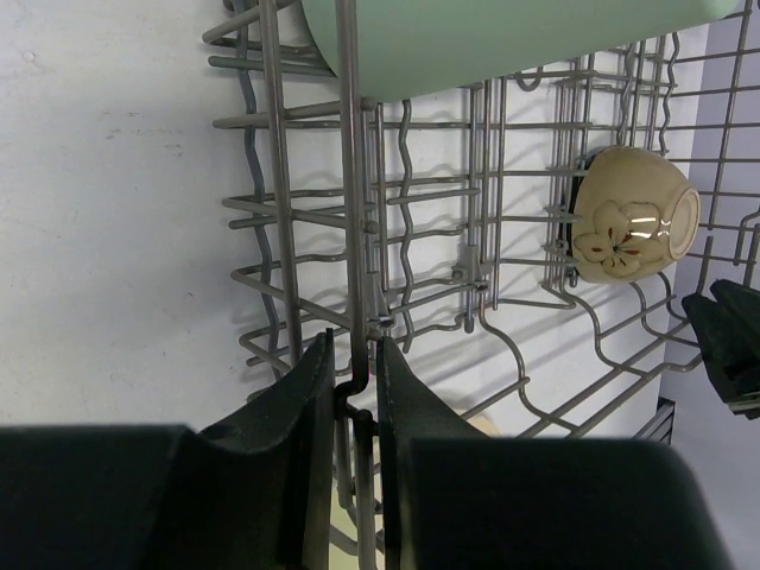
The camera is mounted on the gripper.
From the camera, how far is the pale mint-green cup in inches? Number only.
6.2

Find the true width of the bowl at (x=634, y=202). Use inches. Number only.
3.8

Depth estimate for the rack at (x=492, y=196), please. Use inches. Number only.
11.9

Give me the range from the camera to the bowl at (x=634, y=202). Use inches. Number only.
13.2

